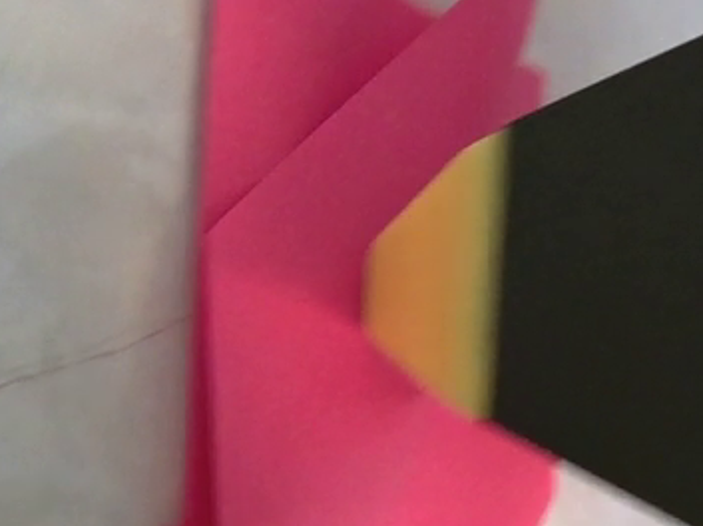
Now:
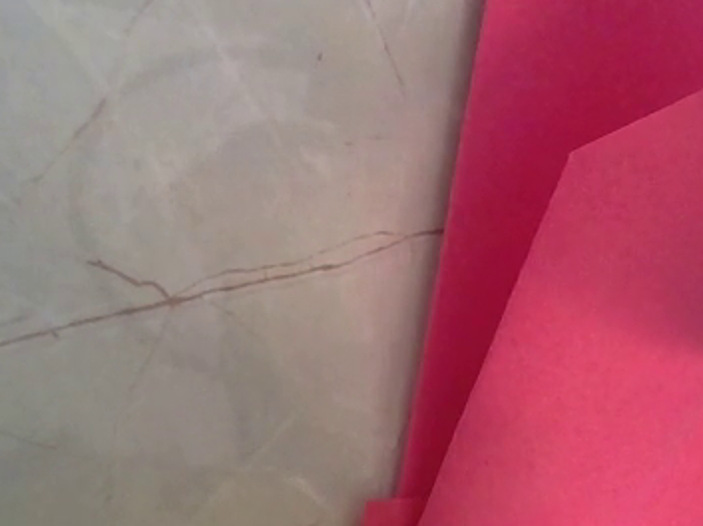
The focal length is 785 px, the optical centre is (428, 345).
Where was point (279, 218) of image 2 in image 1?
[64, 321]
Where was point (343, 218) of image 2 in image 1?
[118, 315]
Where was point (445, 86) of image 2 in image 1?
[195, 206]
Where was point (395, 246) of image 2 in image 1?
[164, 330]
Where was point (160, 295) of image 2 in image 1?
out of view
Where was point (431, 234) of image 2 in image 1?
[194, 319]
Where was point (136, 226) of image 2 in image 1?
out of view
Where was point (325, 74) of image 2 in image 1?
[92, 209]
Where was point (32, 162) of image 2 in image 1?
out of view
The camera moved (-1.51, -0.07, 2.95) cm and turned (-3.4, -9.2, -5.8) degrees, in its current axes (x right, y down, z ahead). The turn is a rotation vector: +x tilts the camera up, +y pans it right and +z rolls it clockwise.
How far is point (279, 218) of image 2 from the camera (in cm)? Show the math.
In image 1: (64, 321)
Lens distortion: small
With the camera's turn undone = (64, 321) rotated by (3.4, 9.2, 5.8) degrees = (212, 248)
Shift in x = 212 − 279 = -67 px
Pixels from centre = 212 − 428 = -216 px
Depth = (focal length × move right − pixels from centre × move ahead) ÷ shift = (785 × (-1.51) − (-216) × 2.95) ÷ (-67) = (-1185.35 − (-637.2)) ÷ (-67) = -548.15 ÷ (-67) = 8.2 cm
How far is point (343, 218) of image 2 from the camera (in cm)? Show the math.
In image 1: (118, 315)
Lens distortion: small
With the camera's turn undone = (118, 315) rotated by (3.4, 9.2, 5.8) degrees = (261, 247)
Shift in x = 261 − 343 = -82 px
Pixels from centre = 261 − 428 = -167 px
Depth = (focal length × move right − pixels from centre × move ahead) ÷ shift = (785 × (-1.51) − (-167) × 2.95) ÷ (-82) = (-1185.35 − (-492.65)) ÷ (-82) = -692.7 ÷ (-82) = 8.4 cm
